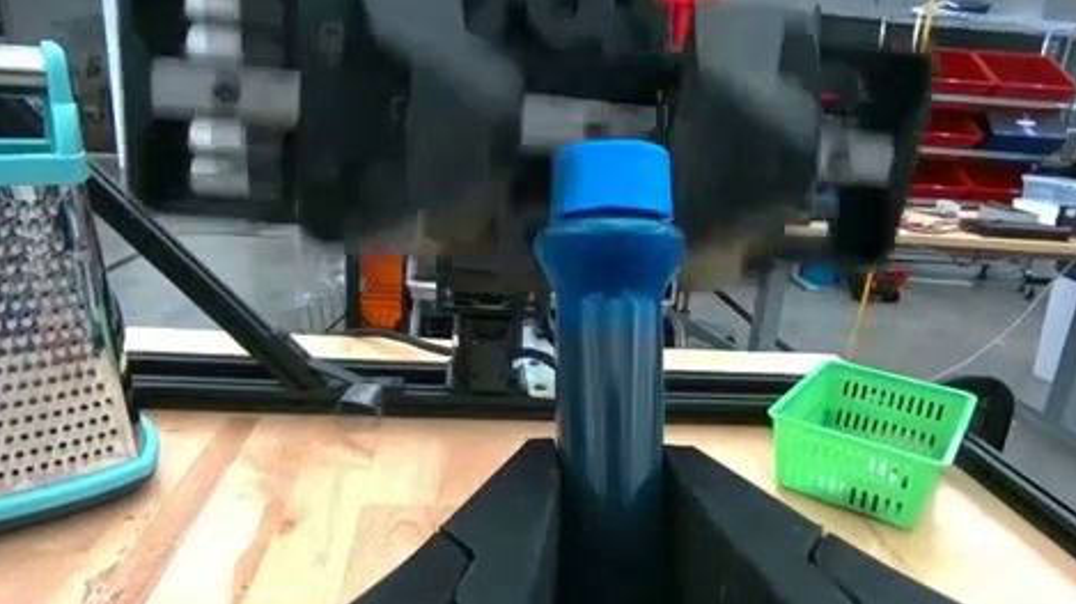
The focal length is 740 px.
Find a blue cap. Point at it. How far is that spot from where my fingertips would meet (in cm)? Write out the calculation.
Where the fingertips would meet: at (602, 467), depth ≈ 10.9 cm
Blue cap: at (609, 182), depth ≈ 10.2 cm
Ahead = object depth - fingertip depth = 10.2 - 10.9 = -0.7 cm
Right of the fingertips ≈ 0.0 cm
Down from the fingertips ≈ -4.0 cm
Distance = √(ahead² + right² + down²) = √((-0.7)² + 0.0² + (-4.0)²) = 4.1 cm
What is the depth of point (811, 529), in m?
0.075
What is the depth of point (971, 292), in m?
4.364
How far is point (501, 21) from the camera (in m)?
0.184
